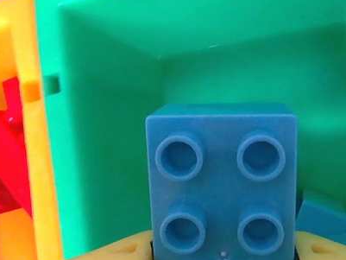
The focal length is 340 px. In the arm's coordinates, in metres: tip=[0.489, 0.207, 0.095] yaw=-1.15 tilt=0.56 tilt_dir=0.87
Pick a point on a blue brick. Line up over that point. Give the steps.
Blue brick: pixel (222, 204)
Where the gripper would land: (225, 249)
Error right in the picture ≈ 0.005 m
Error up in the picture ≈ 0.016 m
Picture right, in the arm's axes = (cos(yaw), sin(yaw)) = (cos(-1.15), sin(-1.15)) = (0.408, -0.913)
Picture up, in the arm's axes = (-sin(yaw), cos(yaw)) = (0.913, 0.408)
Move = error right × picture right + error up × picture up = 0.005 × (0.408, -0.913) + 0.016 × (0.913, 0.408) = (0.017, 0.002) m
Target = tip + move = (0.489, 0.207) + (0.017, 0.002) = (0.506, 0.209) m
Distance to move = √(0.017² + 0.002²) = 0.017 m
Lined up to begin with (within 0.02 m)? 0.017 < 0.02, so yes
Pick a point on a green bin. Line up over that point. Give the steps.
Green bin: pixel (206, 3)
Where the gripper would land: (225, 249)
Error right in the picture ≈ -0.012 m
Error up in the picture ≈ 0.078 m
Picture right, in the arm's axes = (cos(yaw), sin(yaw)) = (cos(-1.15), sin(-1.15)) = (0.408, -0.913)
Picture up, in the arm's axes = (-sin(yaw), cos(yaw)) = (0.913, 0.408)
Move = error right × picture right + error up × picture up = -0.012 × (0.408, -0.913) + 0.078 × (0.913, 0.408) = (0.066, 0.043) m
Target = tip + move = (0.489, 0.207) + (0.066, 0.043) = (0.555, 0.250) m
Distance to move = √(0.066² + 0.043²) = 0.079 m
Lined up to begin with (within 0.02 m)? 0.079 ≥ 0.02, so no
